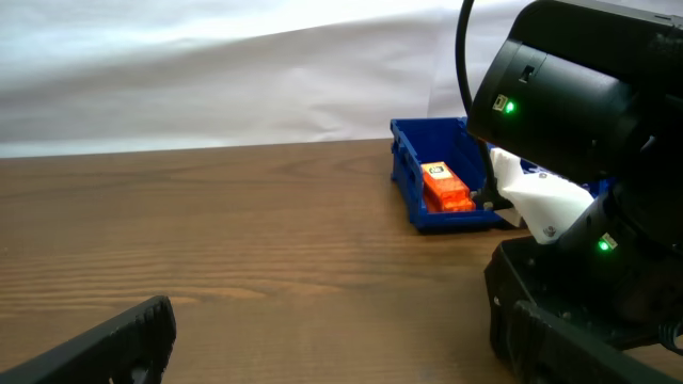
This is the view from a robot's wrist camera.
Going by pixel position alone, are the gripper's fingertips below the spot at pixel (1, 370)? Nope.
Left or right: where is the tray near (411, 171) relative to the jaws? Right.
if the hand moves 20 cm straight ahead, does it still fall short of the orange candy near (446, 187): Yep.
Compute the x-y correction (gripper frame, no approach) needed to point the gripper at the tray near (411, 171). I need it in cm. 7 cm to the right and 8 cm down.
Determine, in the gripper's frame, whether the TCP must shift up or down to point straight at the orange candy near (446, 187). Down.
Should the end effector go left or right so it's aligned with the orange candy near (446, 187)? Right.
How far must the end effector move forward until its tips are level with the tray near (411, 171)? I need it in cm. Approx. 30 cm.
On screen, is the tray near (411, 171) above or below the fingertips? Above.
